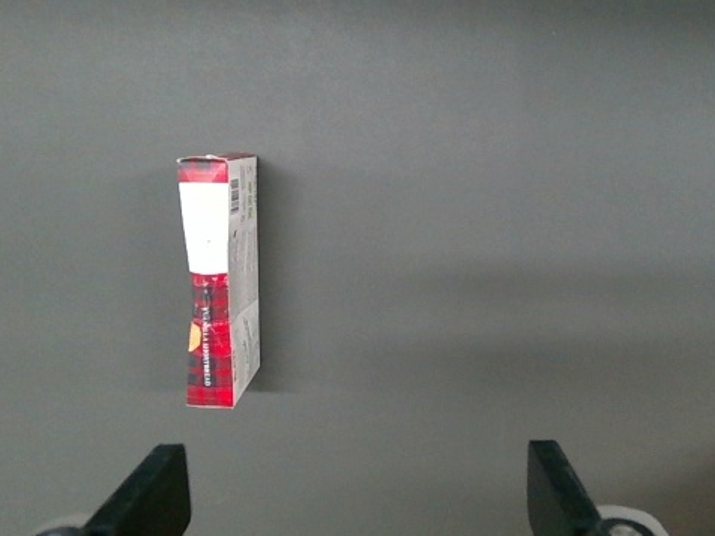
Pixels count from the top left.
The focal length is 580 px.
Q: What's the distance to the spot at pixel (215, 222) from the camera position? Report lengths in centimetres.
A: Somewhere near 44.1 cm.
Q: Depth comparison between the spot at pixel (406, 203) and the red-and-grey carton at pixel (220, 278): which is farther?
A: That would be the spot at pixel (406, 203).
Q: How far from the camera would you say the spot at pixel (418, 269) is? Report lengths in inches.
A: 21.3 in, roughly.
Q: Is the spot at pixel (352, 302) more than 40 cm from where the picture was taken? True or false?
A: true
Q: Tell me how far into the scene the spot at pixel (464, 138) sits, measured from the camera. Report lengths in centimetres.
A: It's 51.5 cm away.
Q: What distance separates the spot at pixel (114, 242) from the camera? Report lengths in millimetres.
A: 549 mm.
